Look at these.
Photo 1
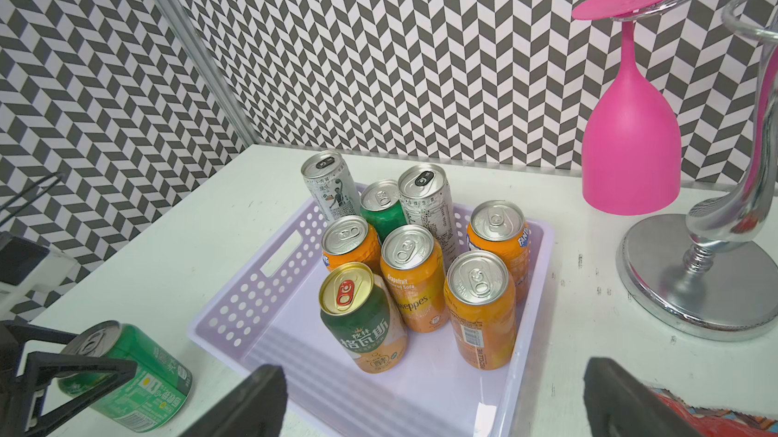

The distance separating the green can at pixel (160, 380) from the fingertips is 38.2 centimetres.
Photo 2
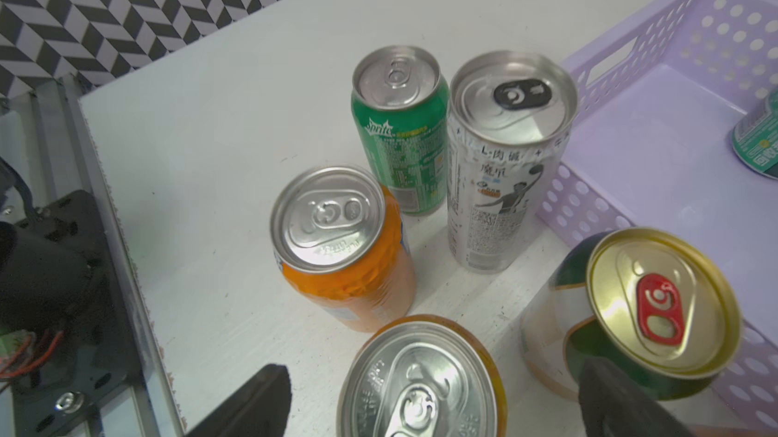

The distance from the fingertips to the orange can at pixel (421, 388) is 1.9 centimetres.
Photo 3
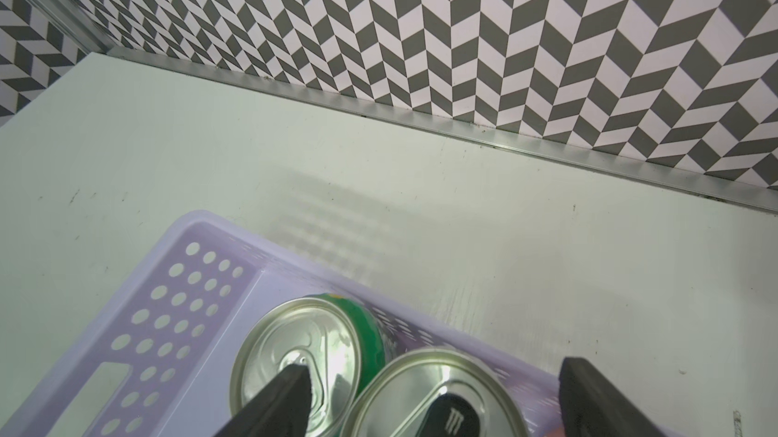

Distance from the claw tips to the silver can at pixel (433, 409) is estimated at 0.9 centimetres.
